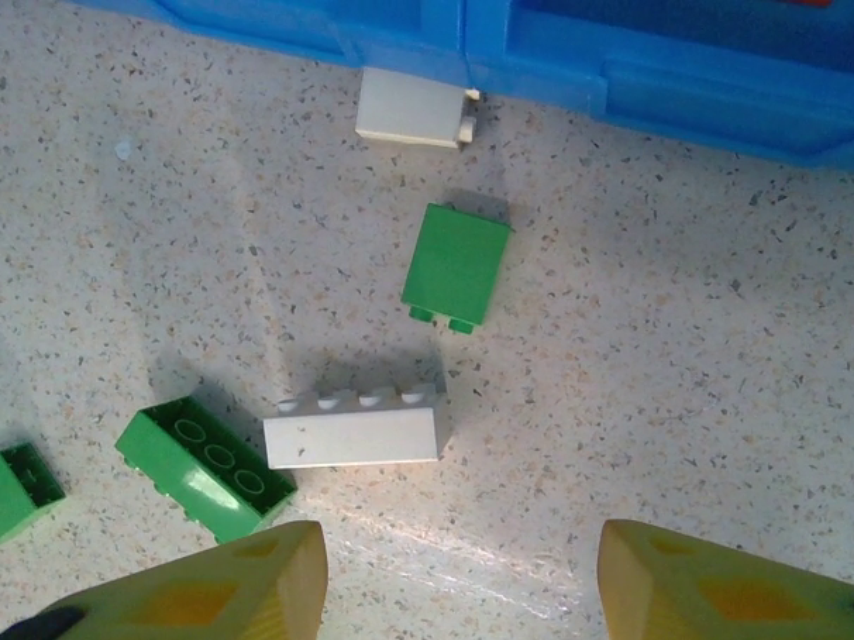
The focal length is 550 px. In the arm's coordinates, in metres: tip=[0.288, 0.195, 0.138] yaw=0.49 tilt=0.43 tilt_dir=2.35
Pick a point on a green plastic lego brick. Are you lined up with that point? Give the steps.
Green plastic lego brick: at (195, 461)
Going straight down, the gripper lands at: (502, 416)
Gap right in the image ≈ -0.114 m
Gap up in the image ≈ -0.013 m
Image right, in the arm's axes = (cos(yaw), sin(yaw)) = (cos(0.49), sin(0.49)) = (0.882, 0.471)
Image up, in the arm's axes = (-sin(yaw), cos(yaw)) = (-0.471, 0.882)
Move = gap right × image right + gap up × image up = -0.114 × (0.882, 0.471) + (-0.013) × (-0.471, 0.882) = (-0.094, -0.065) m
New position = tip + move = (0.288, 0.195) + (-0.094, -0.065) = (0.194, 0.130) m
Length of the move = √((-0.094)² + (-0.065)²) = 0.114 m
Lined up (within 0.02 m)? 0.114 ≥ 0.02, so no
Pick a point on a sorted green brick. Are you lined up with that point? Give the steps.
Sorted green brick: at (30, 489)
Going straight down, the gripper lands at: (502, 416)
Gap right in the image ≈ -0.208 m
Gap up in the image ≈ -0.034 m
Image right, in the arm's axes = (cos(yaw), sin(yaw)) = (cos(0.49), sin(0.49)) = (0.882, 0.471)
Image up, in the arm's axes = (-sin(yaw), cos(yaw)) = (-0.471, 0.882)
Move = gap right × image right + gap up × image up = -0.208 × (0.882, 0.471) + (-0.034) × (-0.471, 0.882) = (-0.167, -0.128) m
New position = tip + move = (0.288, 0.195) + (-0.167, -0.128) = (0.121, 0.067) m
Length of the move = √((-0.167)² + (-0.128)²) = 0.210 m
Lined up (within 0.02 m)? 0.210 ≥ 0.02, so no
